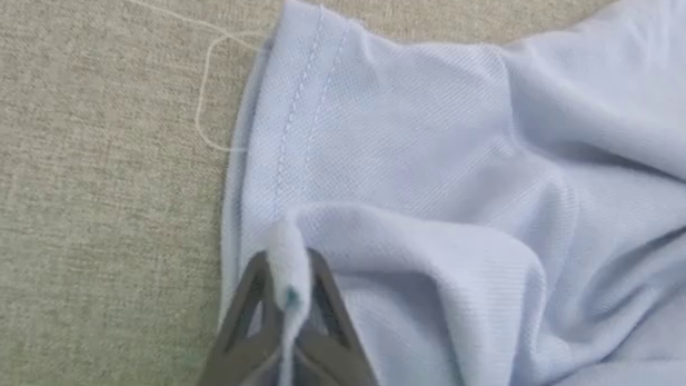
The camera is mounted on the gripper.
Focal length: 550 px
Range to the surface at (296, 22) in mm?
Roughly 142mm
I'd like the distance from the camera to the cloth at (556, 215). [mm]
Roughly 151mm
